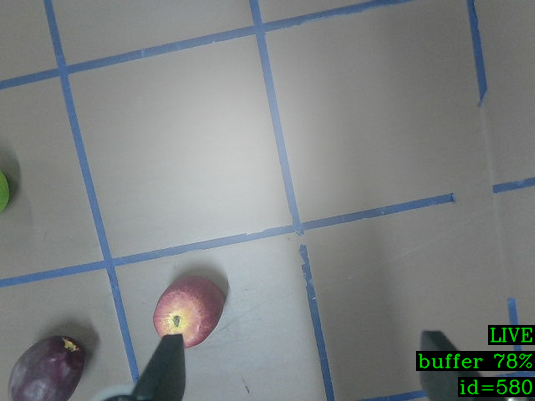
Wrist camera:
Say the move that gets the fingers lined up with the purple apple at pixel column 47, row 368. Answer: I'd say 266 mm to the left and 161 mm down.
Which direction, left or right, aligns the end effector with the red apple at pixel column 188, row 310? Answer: Going by the photo, left.
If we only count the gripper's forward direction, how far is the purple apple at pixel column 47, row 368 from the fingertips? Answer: That'd be 258 mm.
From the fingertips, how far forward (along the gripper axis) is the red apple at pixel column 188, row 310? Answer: Around 250 mm to go.
